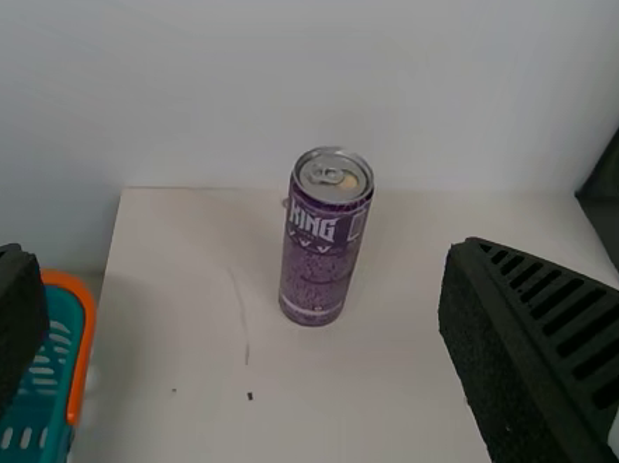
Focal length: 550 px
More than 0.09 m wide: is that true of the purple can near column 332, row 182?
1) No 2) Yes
1
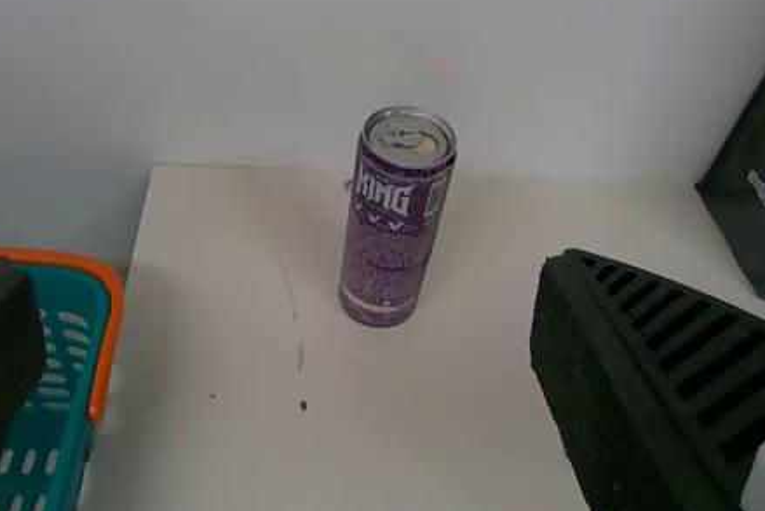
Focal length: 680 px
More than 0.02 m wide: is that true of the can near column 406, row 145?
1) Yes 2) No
1
